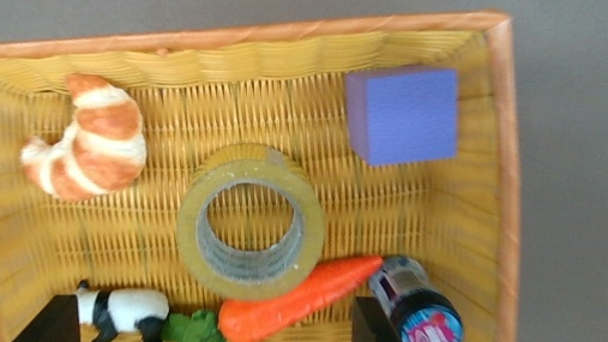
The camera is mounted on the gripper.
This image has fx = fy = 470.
1. Suppose this picture is shown in a mirrored, selfie-style preview. Does the carrot appear on the left or right side of the croissant?
left
2. After turning the printed photo 360 degrees, which side of the croissant is the carrot on, right or left?
right
3. Using column numbers that increase to the right, is the column of the tape the smaller number compared with the toy panda?
no
4. Reading the image line by line, starting at the top like a page of text, which of the croissant or the toy panda comes earlier?
the croissant
5. For a loop over y counting down from height-1 in top-left-origin pixel coordinates, which is reached first, the carrot or the croissant?
the carrot
6. Suppose the toy panda leans over sideways onto the tape. Which side of the toy panda should be propped, left or right, camera's view?
right
